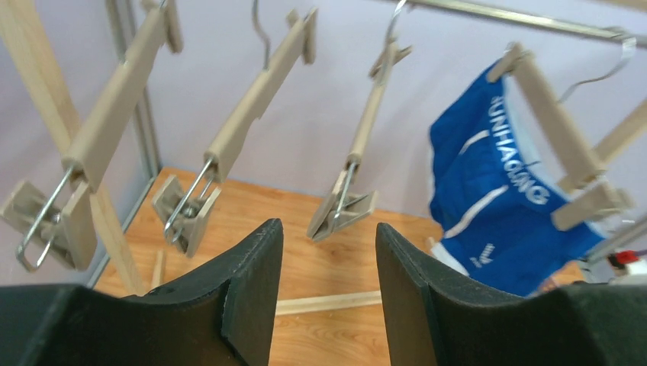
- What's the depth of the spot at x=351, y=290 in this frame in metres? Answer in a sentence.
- The depth is 0.679 metres.
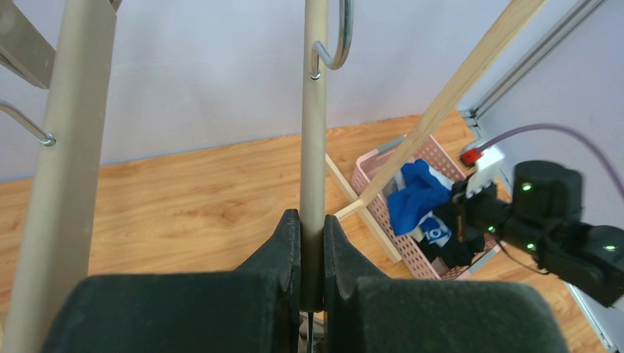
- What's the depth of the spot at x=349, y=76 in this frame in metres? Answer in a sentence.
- The depth is 0.610 metres.
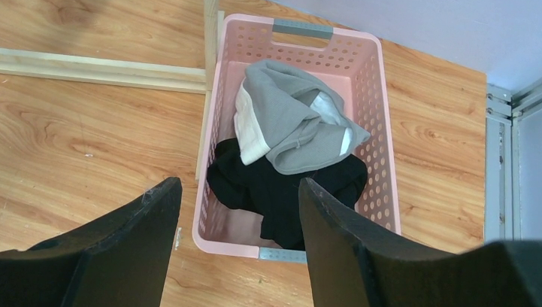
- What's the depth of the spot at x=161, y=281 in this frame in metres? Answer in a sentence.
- The depth is 0.116 metres.
